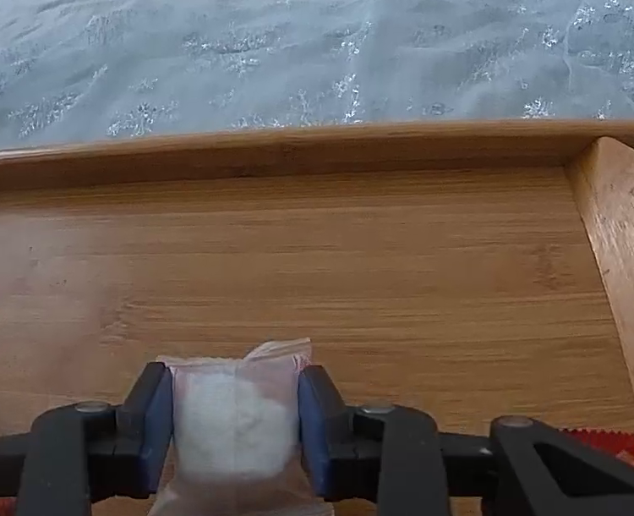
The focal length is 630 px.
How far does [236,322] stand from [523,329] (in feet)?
0.30

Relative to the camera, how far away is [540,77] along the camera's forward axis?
29.2cm

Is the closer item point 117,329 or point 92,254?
point 117,329

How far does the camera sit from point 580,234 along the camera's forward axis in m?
0.21

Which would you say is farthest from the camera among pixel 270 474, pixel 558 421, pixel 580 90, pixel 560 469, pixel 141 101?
pixel 141 101

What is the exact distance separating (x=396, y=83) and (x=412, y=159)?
0.253 ft

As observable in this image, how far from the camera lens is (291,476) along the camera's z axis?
0.427 feet

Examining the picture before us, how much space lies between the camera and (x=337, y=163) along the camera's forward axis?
0.25 metres

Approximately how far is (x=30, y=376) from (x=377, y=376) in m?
0.11

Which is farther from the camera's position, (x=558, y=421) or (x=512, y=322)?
(x=512, y=322)

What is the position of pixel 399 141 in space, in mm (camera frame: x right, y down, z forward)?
(32, -44, 239)

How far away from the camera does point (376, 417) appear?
10.0cm

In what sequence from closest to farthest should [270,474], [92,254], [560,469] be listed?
[560,469] → [270,474] → [92,254]

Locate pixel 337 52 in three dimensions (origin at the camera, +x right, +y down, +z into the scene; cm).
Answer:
(1.3, -11.2, 33.2)

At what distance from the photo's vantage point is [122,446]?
93 millimetres

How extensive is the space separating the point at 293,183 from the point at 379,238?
0.05 metres

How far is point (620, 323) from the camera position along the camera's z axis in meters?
0.18

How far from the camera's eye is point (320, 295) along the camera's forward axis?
0.676 ft

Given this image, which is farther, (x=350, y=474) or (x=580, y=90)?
(x=580, y=90)

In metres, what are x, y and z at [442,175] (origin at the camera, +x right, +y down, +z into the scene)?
(0.049, -0.032, 0.241)

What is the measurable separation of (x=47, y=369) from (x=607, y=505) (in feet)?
0.58

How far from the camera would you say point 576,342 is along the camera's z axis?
0.18m

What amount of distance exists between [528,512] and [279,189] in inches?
7.46
